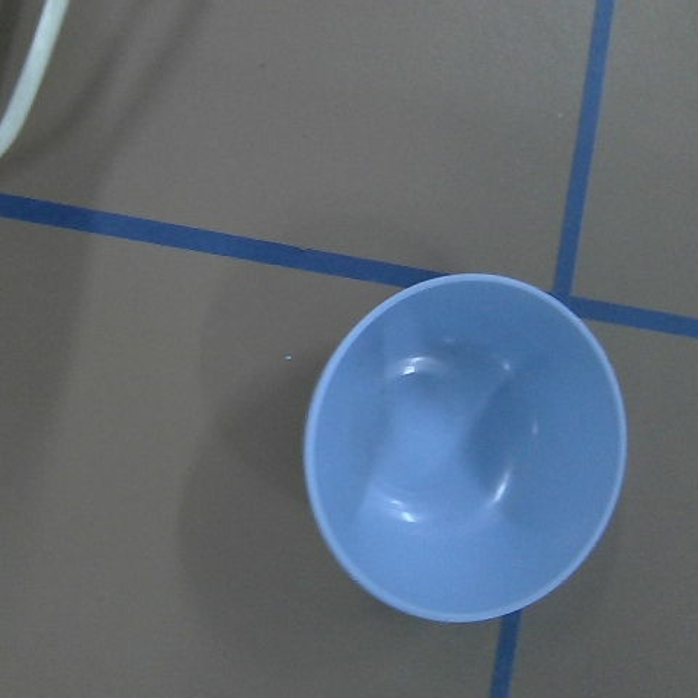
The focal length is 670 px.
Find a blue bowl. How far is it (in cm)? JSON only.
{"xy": [466, 425], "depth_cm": 31.8}
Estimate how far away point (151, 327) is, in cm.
29.9
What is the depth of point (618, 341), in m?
0.340
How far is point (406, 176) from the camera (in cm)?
31.9
